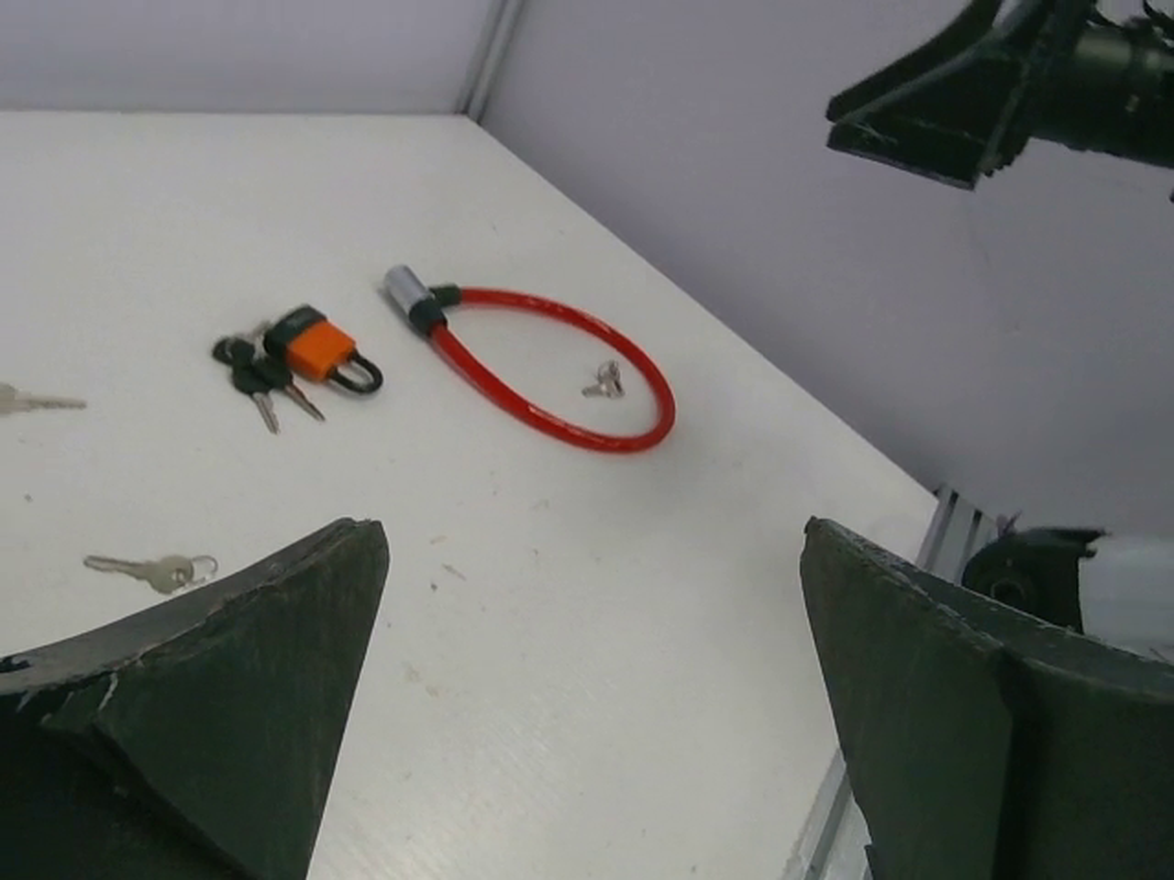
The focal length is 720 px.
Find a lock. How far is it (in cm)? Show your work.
Location: (320, 352)
Opposite edges: (277, 322), (377, 388)
Apparent size = sqrt((377 - 277)**2 + (388 - 322)**2) = 120 px
Actual size ~ 7.1 cm
Depth = focal length * actual size / apparent size = 720 * 7.1 / 120 = 42.6 cm
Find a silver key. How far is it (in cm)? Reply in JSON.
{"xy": [13, 402], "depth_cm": 35.2}
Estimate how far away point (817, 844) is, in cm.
38.5
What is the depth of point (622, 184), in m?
0.843
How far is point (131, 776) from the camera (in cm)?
7.1
